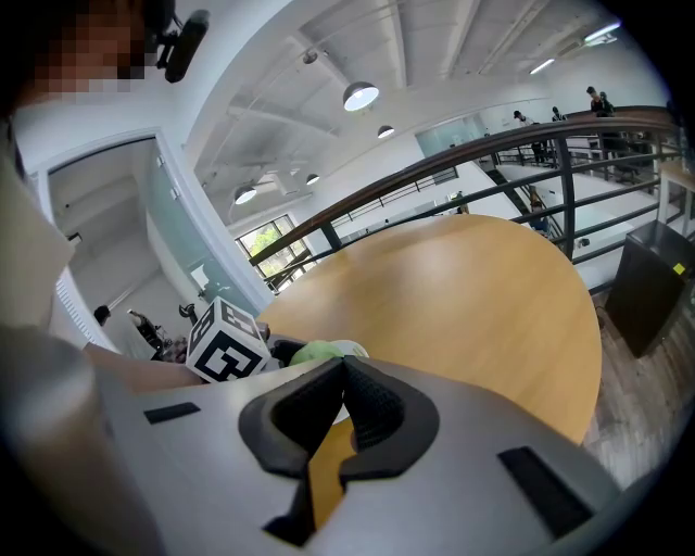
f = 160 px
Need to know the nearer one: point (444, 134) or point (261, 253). Point (261, 253)
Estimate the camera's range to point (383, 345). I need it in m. 0.26 metres
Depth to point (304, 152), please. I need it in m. 5.13 metres
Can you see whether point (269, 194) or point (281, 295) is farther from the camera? Point (269, 194)
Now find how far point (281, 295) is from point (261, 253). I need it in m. 0.69 metres
